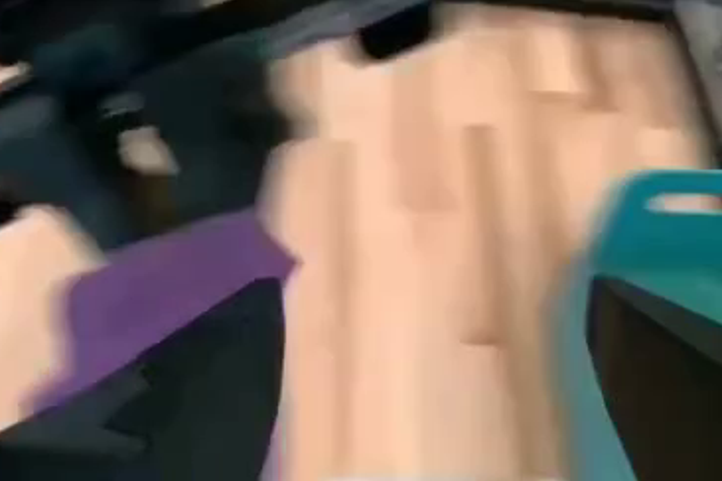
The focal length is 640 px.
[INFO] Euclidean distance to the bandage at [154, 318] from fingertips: 70 millimetres
